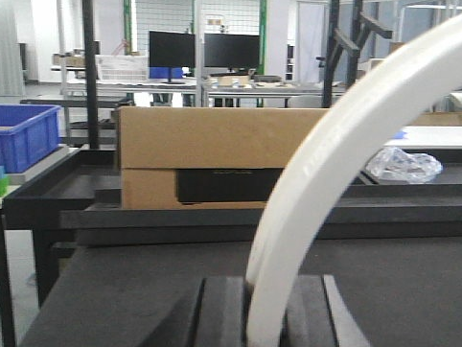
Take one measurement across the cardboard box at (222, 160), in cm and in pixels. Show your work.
True size ~ 20.3 cm
Endpoints: (222, 108), (222, 207)
Size in the image = 207 - 108 = 99 px
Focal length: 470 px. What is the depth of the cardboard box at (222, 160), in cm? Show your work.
Distance from the camera = focal length * true size / size in the image = 470 * 20.3 / 99 = 96.4 cm
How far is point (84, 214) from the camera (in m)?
0.921
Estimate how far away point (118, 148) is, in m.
0.958
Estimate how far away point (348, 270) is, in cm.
89.0
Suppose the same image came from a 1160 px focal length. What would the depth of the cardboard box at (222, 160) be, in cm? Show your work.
Distance from the camera = focal length * true size / size in the image = 1160 * 20.3 / 99 = 237.9 cm
